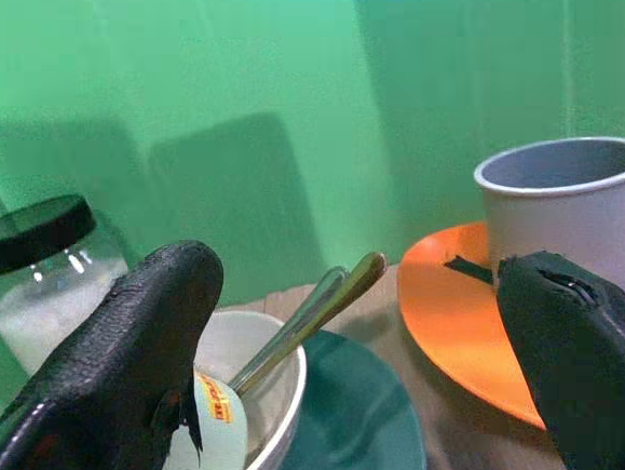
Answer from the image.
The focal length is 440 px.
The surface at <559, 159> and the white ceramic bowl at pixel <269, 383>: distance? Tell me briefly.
Approximately 207 mm.
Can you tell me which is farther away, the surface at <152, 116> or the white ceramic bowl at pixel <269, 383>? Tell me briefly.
It would be the surface at <152, 116>.
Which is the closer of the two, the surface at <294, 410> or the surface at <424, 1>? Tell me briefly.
the surface at <294, 410>
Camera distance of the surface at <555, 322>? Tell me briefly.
Around 76 mm.
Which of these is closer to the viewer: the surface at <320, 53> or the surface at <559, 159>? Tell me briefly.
The surface at <559, 159> is in front.
